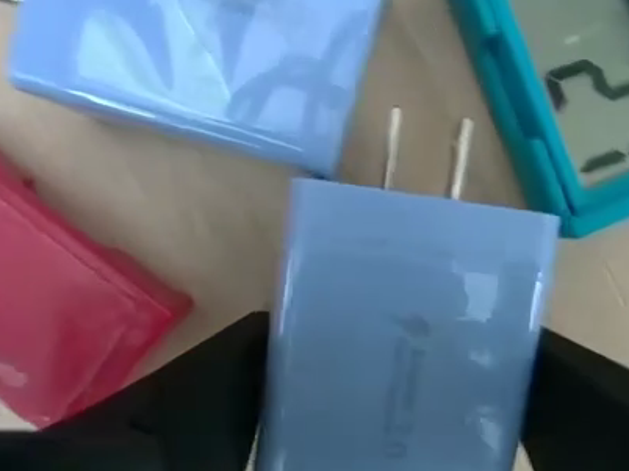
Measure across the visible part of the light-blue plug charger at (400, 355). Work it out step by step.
Actual size: about 4.5 cm
Edges: (269, 336), (532, 375)
Apparent size = sqrt((532 - 269)^2 + (375 - 336)^2) = 266 px
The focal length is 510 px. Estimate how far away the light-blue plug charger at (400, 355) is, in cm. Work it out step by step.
Distance = focal length * actual size / apparent size = 510 * 4.5 / 266 = 8.6 cm
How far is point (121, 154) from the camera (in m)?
0.103
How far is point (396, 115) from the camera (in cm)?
10.2
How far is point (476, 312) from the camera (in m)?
0.084
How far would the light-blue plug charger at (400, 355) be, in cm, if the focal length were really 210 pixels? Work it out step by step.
Distance = focal length * actual size / apparent size = 210 * 4.5 / 266 = 3.6 cm
